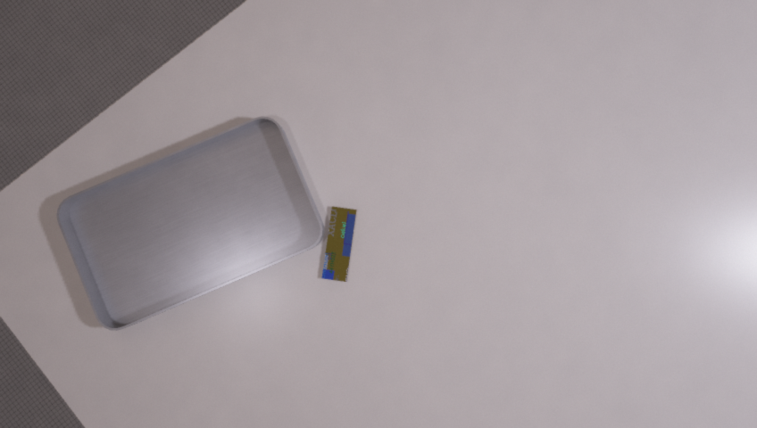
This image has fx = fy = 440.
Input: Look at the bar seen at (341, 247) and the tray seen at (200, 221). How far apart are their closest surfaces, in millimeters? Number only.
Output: 4
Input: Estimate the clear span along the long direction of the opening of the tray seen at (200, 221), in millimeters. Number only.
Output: 225
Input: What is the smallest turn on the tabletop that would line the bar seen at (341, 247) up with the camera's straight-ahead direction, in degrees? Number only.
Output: 10
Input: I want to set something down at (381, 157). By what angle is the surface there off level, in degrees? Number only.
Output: 0
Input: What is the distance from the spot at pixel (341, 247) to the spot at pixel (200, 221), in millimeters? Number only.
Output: 140
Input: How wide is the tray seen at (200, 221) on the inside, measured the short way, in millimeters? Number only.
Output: 132
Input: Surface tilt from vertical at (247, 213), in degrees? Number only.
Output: 90
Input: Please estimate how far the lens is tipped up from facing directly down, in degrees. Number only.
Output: 2
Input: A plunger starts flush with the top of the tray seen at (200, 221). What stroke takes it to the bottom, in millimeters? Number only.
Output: 13
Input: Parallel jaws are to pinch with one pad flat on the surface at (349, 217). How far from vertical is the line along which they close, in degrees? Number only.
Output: 0
